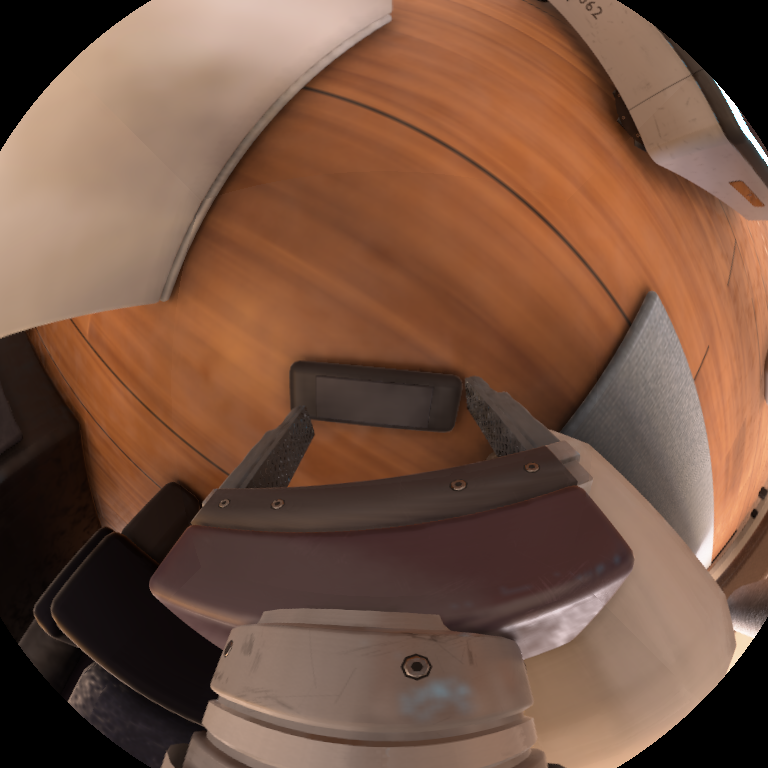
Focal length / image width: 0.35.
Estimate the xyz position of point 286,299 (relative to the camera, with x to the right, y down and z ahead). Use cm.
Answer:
(-7.9, -6.8, 20.2)

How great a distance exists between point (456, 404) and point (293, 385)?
13.0 centimetres

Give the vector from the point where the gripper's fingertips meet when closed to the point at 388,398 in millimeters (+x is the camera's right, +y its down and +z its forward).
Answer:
(1, -6, 18)

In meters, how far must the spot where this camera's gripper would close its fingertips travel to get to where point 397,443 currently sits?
0.066

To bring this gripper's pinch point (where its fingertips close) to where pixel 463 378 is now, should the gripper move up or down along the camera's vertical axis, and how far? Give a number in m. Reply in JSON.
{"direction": "up", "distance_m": 0.021}

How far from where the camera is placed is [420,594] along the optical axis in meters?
0.036

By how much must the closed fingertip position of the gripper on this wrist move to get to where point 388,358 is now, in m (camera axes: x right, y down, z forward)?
(0.002, -0.037, 0.030)

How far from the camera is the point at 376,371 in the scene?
0.204 metres

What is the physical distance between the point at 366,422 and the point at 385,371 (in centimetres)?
4.3

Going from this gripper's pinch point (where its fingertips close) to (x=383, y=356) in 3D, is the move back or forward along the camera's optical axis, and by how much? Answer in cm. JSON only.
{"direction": "forward", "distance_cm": 3.0}

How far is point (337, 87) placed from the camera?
13.5 centimetres

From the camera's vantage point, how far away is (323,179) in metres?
0.170

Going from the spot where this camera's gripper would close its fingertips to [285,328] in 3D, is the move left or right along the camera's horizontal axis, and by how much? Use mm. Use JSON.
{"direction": "left", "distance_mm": 83}

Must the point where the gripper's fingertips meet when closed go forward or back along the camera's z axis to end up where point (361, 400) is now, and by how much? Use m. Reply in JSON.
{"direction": "forward", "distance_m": 0.019}

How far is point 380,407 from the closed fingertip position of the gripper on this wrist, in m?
0.021

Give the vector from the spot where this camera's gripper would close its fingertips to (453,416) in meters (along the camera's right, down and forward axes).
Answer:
(0.054, 0.009, 0.025)

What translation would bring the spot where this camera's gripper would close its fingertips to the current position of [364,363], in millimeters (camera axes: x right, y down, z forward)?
(-18, -33, 32)

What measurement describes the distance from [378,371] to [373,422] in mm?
40

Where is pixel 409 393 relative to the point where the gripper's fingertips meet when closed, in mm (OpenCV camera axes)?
(17, -9, 16)

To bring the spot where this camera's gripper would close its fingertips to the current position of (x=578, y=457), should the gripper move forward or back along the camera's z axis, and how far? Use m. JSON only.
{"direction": "back", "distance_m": 0.112}
